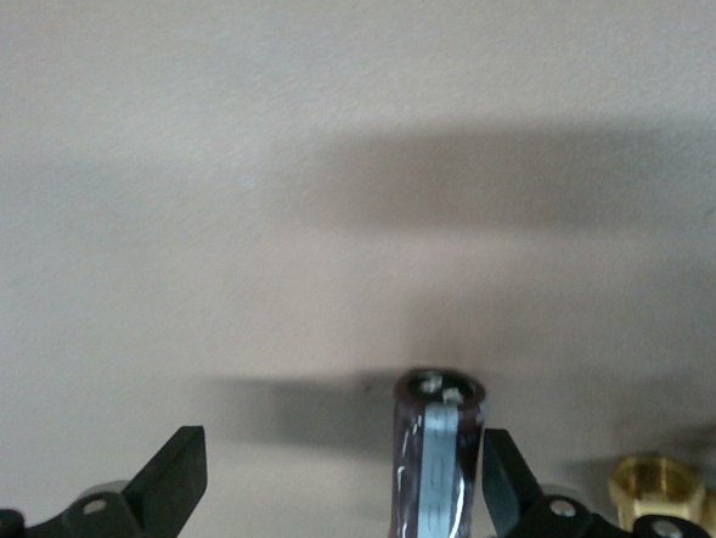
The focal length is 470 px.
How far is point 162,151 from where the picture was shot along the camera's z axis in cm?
16.1

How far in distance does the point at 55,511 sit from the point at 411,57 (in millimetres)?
232

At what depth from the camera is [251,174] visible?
158 mm

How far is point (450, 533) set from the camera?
143mm

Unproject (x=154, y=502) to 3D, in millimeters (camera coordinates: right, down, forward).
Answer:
(-51, 59, 119)

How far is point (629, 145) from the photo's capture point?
0.137 metres

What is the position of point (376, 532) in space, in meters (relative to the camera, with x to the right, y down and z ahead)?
(0.007, 0.103, 0.182)

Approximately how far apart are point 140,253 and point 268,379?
64 mm

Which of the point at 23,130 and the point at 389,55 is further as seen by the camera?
the point at 23,130

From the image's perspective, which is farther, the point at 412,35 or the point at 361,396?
the point at 361,396

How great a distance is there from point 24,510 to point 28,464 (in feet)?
0.079

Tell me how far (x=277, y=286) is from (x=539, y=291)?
88 millimetres

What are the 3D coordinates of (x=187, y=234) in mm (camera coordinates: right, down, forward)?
(-59, -12, 166)

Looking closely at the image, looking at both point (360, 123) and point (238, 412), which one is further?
point (238, 412)

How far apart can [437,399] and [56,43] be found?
16.8 centimetres

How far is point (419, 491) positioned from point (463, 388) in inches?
1.32

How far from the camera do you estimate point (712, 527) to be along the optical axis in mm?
135

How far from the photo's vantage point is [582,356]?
0.153 meters

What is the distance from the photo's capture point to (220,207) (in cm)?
16.2

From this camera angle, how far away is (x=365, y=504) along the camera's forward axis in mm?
179

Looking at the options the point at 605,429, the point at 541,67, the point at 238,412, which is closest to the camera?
the point at 541,67

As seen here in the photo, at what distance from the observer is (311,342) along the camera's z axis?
0.550 ft

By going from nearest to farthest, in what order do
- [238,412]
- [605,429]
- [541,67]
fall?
[541,67] < [605,429] < [238,412]
